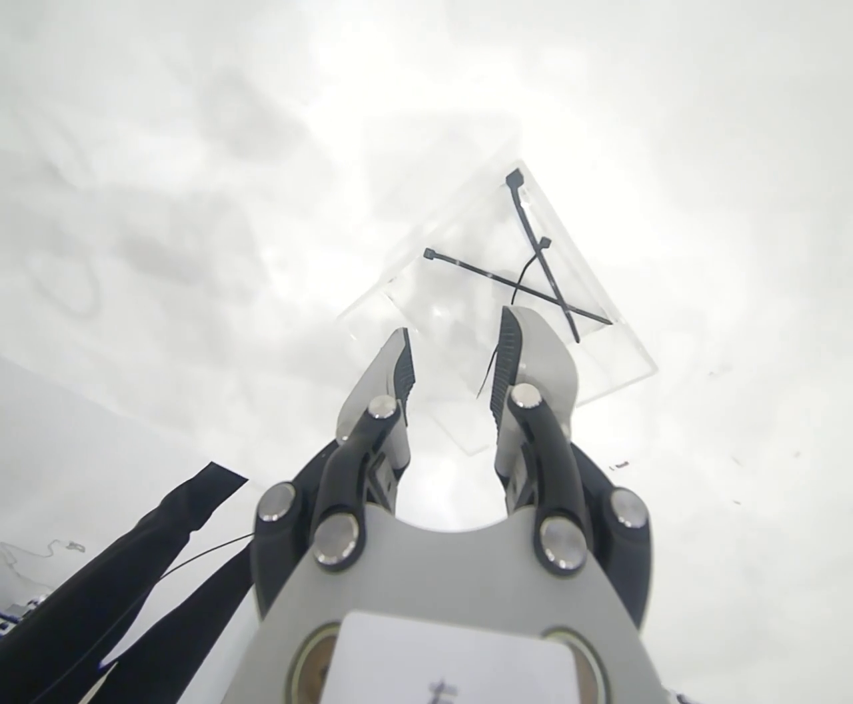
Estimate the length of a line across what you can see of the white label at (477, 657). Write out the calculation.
Actual size ≈ 3.8 cm
Opposite edges: (332, 657), (573, 657)
Size in the image = 573 − 332 = 241 px
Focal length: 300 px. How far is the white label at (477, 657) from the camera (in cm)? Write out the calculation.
Depth = focal length × actual size ÷ size in the image = 300 × 3.8 ÷ 241 = 4.7 cm
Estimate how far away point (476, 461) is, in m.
0.204
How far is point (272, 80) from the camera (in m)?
0.126
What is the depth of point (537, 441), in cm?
7.6
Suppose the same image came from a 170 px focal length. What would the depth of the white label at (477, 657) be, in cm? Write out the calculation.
Depth = focal length × actual size ÷ size in the image = 170 × 3.8 ÷ 241 = 2.7 cm
